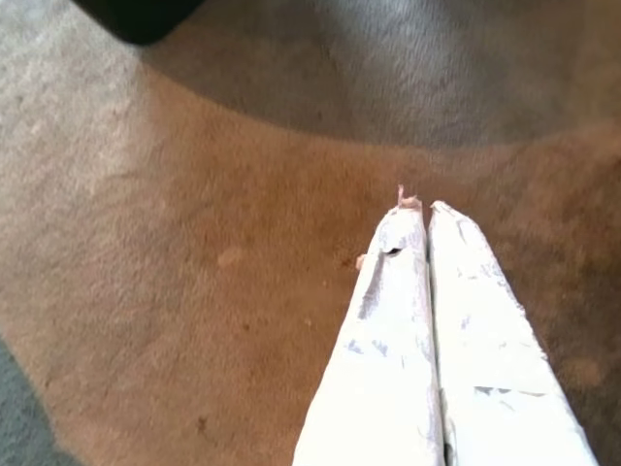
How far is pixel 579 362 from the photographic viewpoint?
2.004ft

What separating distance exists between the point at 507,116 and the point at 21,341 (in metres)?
0.572

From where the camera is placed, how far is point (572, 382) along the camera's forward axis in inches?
23.76

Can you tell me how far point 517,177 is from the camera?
2.183 feet

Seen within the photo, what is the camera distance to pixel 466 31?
0.714m

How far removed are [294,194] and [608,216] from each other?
33.8 cm

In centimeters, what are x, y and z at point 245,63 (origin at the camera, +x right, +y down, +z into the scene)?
(-7.3, -19.2, 73.1)

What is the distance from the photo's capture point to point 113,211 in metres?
0.700

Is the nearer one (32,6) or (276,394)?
(276,394)

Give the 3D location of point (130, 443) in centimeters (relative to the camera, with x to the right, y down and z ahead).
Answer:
(-17.9, 21.2, 63.6)

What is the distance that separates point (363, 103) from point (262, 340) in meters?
0.283

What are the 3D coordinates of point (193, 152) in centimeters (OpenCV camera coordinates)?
(-12.7, -8.7, 70.8)

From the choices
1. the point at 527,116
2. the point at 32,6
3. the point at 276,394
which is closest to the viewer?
the point at 276,394

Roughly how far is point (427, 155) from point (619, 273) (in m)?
0.238

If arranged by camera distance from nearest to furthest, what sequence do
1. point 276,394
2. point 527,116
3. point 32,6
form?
point 276,394, point 527,116, point 32,6

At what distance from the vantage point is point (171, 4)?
2.308ft

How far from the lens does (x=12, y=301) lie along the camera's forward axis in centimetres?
68.6

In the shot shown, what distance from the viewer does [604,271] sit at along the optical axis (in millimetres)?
630

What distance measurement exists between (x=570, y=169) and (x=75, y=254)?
0.541 metres

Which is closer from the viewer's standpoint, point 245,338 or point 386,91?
point 245,338

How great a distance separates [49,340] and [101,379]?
7.0cm

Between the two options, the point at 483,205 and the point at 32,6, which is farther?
the point at 32,6

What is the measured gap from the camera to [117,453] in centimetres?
63.5
